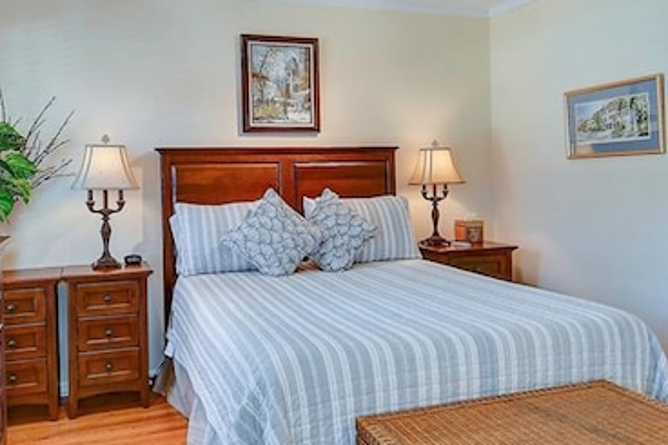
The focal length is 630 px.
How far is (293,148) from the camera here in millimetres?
4131

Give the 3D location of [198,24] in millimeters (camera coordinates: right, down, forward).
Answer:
(-873, -1277, 3927)

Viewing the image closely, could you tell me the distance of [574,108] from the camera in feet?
13.2

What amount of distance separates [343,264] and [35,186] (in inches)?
73.3

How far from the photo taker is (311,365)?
77.0 inches

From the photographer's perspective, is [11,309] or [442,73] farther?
[442,73]

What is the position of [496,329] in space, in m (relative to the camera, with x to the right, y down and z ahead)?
(0.56, 0.37, 2.23)

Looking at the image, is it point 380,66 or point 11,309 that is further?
point 380,66

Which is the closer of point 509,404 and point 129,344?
point 509,404

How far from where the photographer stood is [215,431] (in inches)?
88.8

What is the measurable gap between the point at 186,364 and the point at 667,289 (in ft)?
8.54

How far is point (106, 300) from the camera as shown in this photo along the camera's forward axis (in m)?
3.45

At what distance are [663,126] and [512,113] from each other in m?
1.30

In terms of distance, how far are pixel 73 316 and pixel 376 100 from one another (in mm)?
2433

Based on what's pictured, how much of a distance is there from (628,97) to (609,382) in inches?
79.2

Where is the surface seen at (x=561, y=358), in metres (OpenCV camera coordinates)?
(0.80, 0.47, 2.26)

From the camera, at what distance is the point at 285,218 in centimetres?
348

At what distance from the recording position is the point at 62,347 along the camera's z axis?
365cm

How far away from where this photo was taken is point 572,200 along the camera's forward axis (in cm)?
413

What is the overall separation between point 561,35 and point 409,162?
1.33 metres

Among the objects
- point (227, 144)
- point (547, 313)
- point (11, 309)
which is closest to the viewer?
point (547, 313)

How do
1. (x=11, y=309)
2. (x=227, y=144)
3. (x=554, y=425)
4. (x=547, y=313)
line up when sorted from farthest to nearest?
(x=227, y=144) > (x=11, y=309) > (x=547, y=313) > (x=554, y=425)

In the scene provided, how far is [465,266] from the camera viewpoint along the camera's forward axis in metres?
4.24
